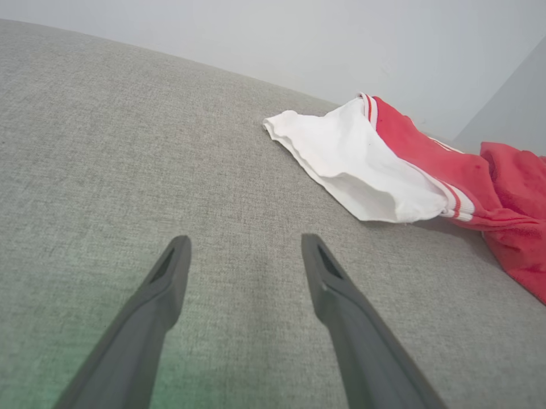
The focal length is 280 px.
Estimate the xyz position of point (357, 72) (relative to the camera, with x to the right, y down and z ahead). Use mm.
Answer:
(162, -255, 559)

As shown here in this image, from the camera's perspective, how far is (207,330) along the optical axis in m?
0.11

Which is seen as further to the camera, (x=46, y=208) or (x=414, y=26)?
(x=414, y=26)

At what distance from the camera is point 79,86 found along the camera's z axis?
0.20 m

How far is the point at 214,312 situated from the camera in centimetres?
11.9

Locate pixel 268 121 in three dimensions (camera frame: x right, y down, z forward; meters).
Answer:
(-0.004, -0.067, 0.228)

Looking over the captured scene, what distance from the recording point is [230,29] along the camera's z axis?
48.1cm

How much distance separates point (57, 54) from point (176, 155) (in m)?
0.17

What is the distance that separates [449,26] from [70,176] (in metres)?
0.66

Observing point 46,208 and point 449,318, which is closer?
point 46,208

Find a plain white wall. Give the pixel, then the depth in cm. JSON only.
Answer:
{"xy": [400, 46], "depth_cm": 53.9}

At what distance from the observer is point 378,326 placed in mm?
69

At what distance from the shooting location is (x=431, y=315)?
157 mm

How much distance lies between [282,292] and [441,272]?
113 mm

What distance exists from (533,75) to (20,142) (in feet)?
2.67

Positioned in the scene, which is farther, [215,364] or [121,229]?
[121,229]

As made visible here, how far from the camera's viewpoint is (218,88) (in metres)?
0.27

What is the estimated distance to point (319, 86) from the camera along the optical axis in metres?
0.57
